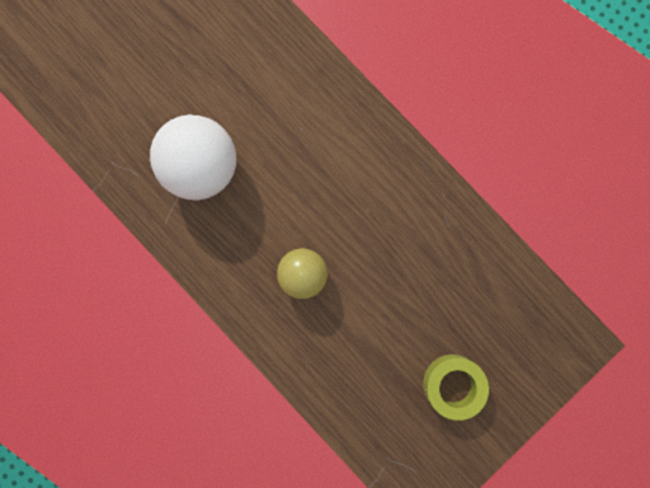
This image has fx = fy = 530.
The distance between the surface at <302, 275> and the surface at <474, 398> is 18.0 cm.
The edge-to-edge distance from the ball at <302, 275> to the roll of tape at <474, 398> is 11.7 cm.
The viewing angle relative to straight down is 3°.
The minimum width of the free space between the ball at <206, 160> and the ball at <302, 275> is 7.6 cm.
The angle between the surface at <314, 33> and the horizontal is 1°.
